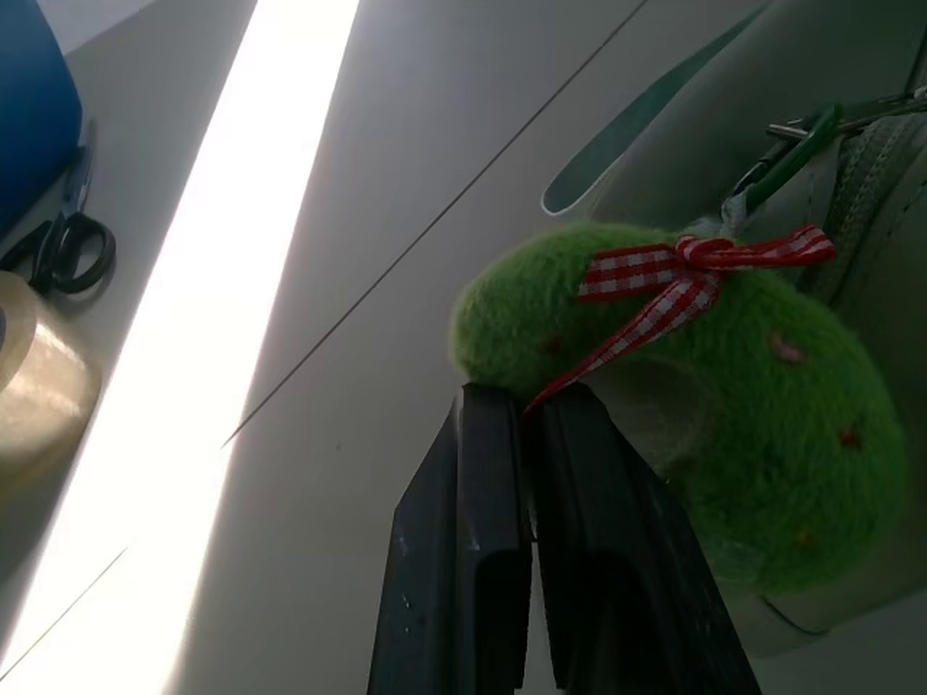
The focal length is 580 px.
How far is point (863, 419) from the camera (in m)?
0.076
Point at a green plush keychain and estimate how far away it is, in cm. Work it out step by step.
Position in the image: (735, 382)
Endpoints: (555, 233), (898, 507)
Size in the image = √((898 - 555)² + (507 - 233)²) = 439 px
True size ≈ 5.9 cm
Distance from the camera = focal length × true size / size in the image = 580 × 5.9 / 439 = 7.8 cm
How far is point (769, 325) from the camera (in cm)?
7.9
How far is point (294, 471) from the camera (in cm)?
23.8
